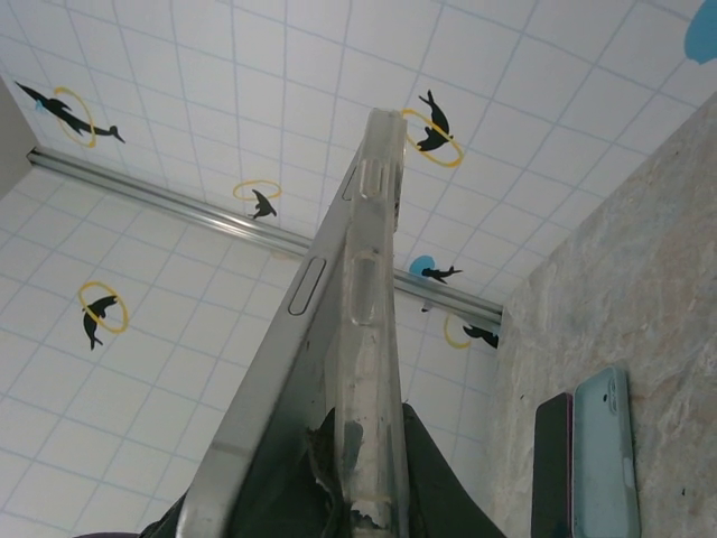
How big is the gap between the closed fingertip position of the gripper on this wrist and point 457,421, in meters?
0.712

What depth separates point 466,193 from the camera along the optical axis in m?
0.640

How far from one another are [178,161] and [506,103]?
555 millimetres

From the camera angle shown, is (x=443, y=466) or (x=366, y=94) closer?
(x=443, y=466)

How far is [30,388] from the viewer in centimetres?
66.0

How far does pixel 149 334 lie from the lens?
0.733m

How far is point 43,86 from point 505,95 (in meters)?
0.723

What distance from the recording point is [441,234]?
730 mm

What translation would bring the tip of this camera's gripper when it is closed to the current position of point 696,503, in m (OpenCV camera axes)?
(0.220, 0.121, 0.194)

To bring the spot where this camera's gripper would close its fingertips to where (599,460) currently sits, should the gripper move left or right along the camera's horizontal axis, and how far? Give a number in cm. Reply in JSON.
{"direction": "right", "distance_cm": 21.3}

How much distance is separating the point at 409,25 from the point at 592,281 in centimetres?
35.9

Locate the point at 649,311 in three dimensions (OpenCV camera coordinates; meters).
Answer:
(0.264, 0.038, 0.401)

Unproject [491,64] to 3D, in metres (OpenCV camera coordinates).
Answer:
(0.141, -0.225, 0.477)

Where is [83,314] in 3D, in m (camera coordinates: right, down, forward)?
(-0.468, 0.075, 0.728)

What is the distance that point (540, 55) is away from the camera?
45.3 centimetres

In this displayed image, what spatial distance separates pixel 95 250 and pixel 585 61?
808 millimetres

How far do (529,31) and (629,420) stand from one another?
0.380 meters

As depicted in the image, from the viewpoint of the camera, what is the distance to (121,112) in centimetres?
70.4

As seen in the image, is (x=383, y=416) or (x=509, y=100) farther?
(x=509, y=100)

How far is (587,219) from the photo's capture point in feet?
1.923

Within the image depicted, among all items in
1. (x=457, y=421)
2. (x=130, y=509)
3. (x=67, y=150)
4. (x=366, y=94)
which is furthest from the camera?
(x=67, y=150)

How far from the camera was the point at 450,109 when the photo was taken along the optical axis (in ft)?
1.760

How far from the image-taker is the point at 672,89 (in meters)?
0.442

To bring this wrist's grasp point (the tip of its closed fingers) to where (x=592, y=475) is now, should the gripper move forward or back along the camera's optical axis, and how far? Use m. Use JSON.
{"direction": "forward", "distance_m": 0.303}

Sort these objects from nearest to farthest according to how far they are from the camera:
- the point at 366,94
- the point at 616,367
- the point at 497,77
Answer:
the point at 616,367 < the point at 497,77 < the point at 366,94

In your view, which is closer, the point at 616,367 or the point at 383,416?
the point at 383,416

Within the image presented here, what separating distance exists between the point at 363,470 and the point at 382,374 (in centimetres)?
1.7
